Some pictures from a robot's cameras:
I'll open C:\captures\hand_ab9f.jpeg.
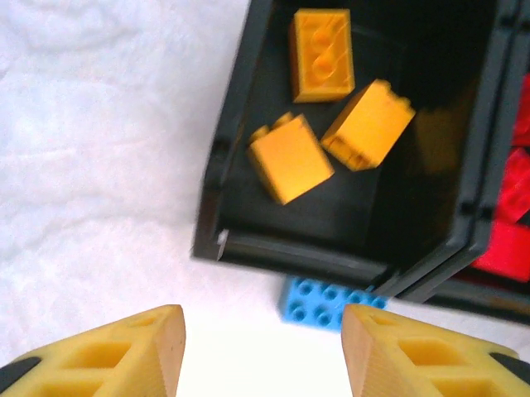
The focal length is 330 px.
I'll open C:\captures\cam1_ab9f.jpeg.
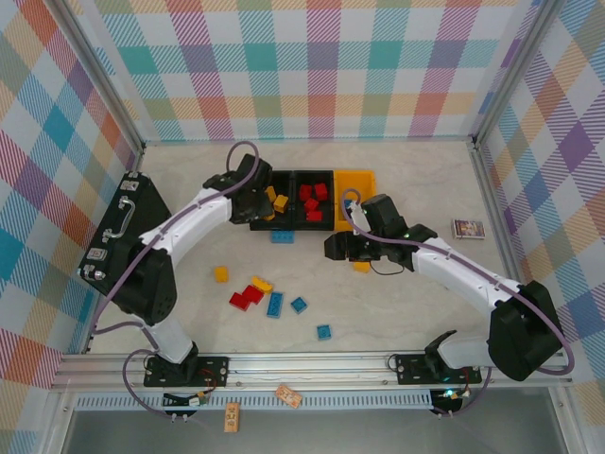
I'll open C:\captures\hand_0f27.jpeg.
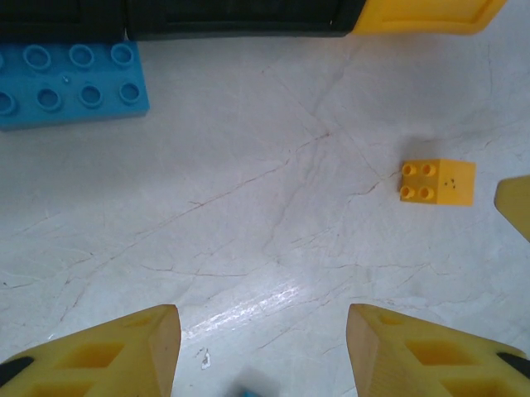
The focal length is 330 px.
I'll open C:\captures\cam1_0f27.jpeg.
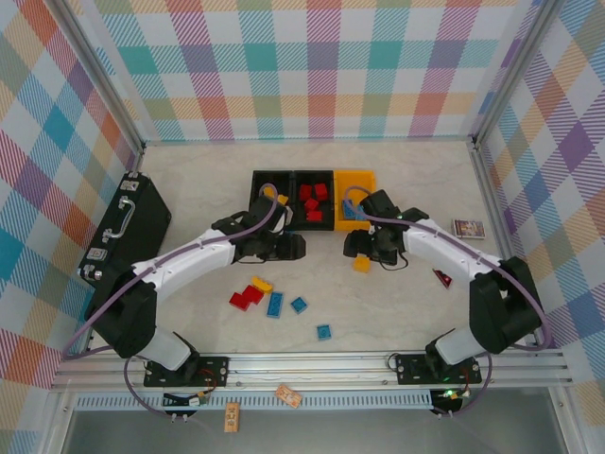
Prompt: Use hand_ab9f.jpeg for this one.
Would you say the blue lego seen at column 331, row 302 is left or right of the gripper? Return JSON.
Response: {"result": "right"}

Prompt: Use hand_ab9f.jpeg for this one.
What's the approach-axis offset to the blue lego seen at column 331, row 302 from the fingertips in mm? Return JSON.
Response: {"result_mm": 82}

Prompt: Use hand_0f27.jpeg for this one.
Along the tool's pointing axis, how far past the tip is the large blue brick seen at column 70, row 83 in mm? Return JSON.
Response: {"result_mm": 77}

